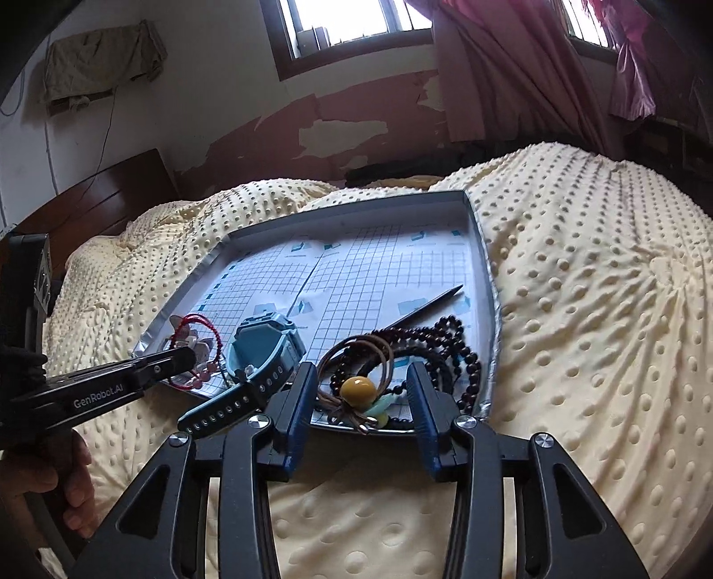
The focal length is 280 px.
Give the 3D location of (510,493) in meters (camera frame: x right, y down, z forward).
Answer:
(0.071, 0.090, 0.089)

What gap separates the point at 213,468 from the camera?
64mm

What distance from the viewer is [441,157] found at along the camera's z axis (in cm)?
85.2

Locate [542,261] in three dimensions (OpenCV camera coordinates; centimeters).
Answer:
(15.3, -3.2, 18.8)

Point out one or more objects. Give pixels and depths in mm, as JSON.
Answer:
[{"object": "dark beads", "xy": [450, 352], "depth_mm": 149}]

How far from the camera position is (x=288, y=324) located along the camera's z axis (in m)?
0.185

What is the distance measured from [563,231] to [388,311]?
18.2 cm

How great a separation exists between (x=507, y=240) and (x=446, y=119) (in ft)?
2.790

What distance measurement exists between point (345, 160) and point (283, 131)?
0.316m

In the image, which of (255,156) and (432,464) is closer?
(432,464)

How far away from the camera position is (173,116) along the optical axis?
98.6cm

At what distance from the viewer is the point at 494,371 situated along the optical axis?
116mm

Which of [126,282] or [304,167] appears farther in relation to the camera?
[304,167]

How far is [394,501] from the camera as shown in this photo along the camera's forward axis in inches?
4.13

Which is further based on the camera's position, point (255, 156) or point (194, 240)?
point (255, 156)

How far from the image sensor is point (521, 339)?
0.158 meters

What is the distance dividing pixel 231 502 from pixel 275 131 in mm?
1283

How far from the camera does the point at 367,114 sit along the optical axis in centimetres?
88.3
